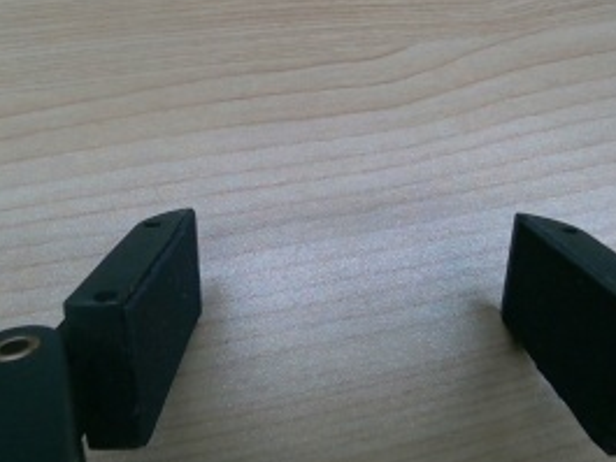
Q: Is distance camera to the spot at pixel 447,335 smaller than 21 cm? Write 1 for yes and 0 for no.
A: 1
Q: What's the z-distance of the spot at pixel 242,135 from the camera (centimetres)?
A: Around 12.9 cm.
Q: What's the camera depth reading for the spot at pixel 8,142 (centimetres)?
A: It's roughly 12.7 cm from the lens.
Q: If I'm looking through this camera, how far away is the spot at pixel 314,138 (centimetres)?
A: About 13.0 cm from the camera.
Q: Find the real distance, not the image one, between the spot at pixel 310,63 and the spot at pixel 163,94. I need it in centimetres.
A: 4.2 cm
